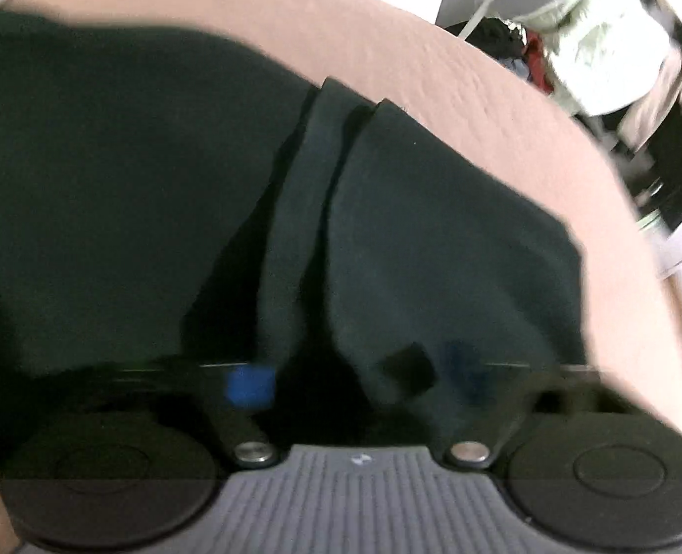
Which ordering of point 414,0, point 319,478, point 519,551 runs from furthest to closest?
1. point 414,0
2. point 319,478
3. point 519,551

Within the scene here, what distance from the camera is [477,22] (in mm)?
844

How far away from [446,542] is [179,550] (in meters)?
0.040

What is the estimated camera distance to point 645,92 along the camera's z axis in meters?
0.818

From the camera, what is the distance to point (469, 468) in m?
0.059

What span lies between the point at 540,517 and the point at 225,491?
5.3 cm

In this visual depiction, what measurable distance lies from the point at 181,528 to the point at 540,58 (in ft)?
4.266

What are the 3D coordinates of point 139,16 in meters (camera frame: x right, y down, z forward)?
(-0.172, -0.214, 0.214)

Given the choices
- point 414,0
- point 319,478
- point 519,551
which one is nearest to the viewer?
point 519,551

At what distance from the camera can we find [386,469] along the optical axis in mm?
60

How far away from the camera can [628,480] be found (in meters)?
0.044

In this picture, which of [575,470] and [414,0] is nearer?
[575,470]

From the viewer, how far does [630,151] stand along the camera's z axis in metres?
1.020

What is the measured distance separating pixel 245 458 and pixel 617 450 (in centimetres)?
7.3

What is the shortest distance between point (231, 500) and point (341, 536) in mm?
20

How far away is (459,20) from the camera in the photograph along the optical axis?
864 mm

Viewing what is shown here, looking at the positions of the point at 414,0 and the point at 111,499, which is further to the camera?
the point at 414,0

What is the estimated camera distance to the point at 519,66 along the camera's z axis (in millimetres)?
917

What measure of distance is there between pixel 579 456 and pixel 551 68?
1.253m

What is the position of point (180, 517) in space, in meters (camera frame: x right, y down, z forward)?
(-0.027, 0.039, 0.046)

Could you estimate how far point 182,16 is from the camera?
0.772 ft

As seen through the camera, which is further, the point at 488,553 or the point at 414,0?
the point at 414,0

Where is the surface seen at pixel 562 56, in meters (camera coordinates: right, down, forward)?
(0.680, -0.697, 0.845)
